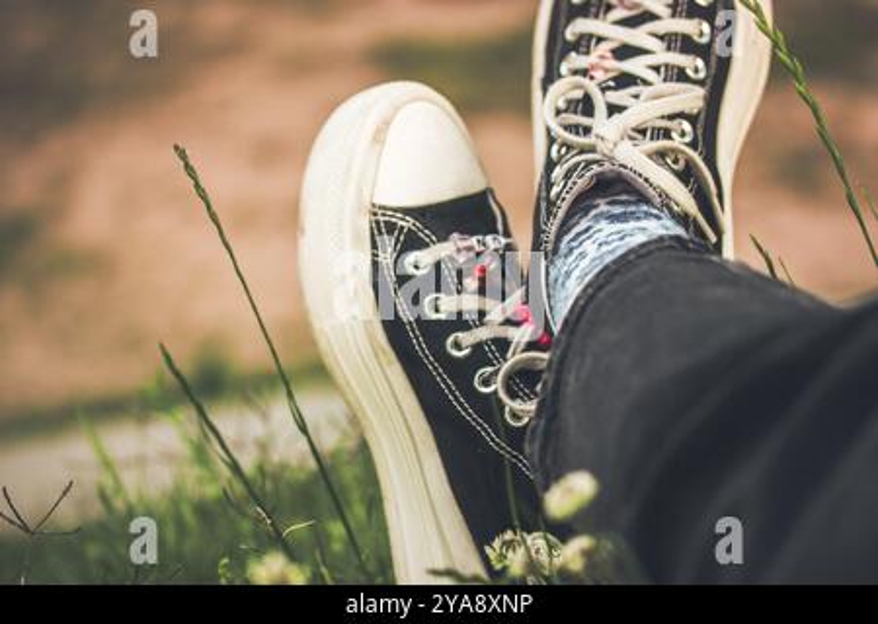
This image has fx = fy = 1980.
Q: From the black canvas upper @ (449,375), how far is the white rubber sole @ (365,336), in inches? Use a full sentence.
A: The black canvas upper @ (449,375) and the white rubber sole @ (365,336) are 1.7 inches apart.
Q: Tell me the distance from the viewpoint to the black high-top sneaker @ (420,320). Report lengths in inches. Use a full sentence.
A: The range from the camera to the black high-top sneaker @ (420,320) is 36.7 inches.
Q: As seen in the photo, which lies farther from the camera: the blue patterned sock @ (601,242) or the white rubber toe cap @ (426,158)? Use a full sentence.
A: Between the blue patterned sock @ (601,242) and the white rubber toe cap @ (426,158), the more distant from the lens is the white rubber toe cap.
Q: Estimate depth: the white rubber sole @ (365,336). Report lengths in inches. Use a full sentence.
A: Seen from the camera, the white rubber sole @ (365,336) lies at a depth of 36.3 inches.
